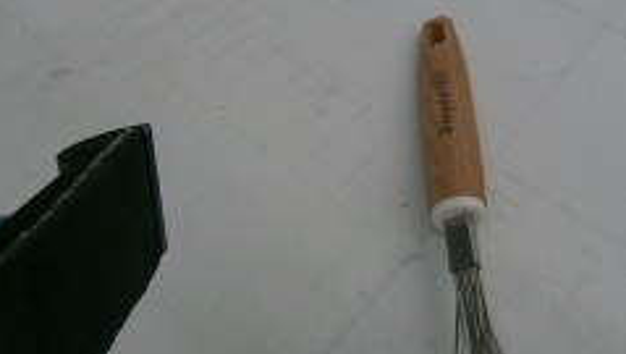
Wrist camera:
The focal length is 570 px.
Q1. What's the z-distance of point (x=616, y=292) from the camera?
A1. 19.7 centimeters

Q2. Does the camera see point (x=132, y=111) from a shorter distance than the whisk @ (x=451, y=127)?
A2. no

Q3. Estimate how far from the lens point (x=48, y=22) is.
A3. 29.8 centimeters

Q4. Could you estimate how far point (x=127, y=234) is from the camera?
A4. 8.2 centimeters

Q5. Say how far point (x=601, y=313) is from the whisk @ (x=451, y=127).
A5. 8.5 centimeters

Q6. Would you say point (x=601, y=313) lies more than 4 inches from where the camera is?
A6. yes

